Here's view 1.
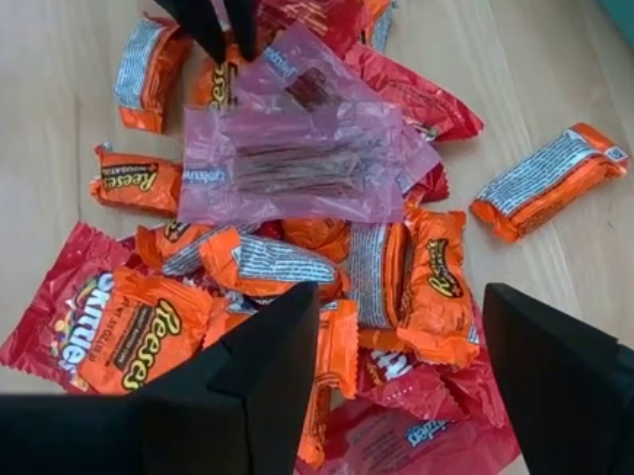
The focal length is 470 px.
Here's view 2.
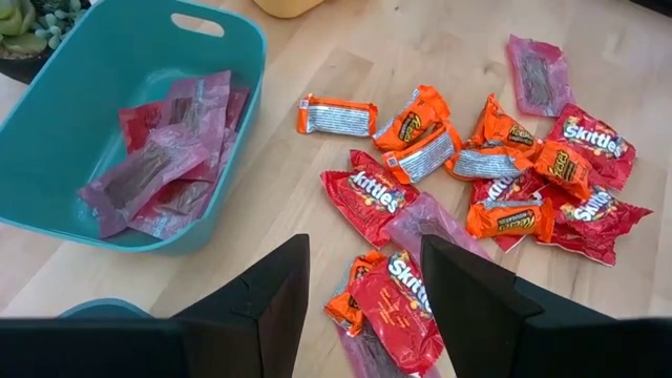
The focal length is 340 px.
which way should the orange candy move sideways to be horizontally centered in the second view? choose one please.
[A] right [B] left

[B] left

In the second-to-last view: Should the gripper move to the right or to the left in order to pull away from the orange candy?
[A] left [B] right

[A] left

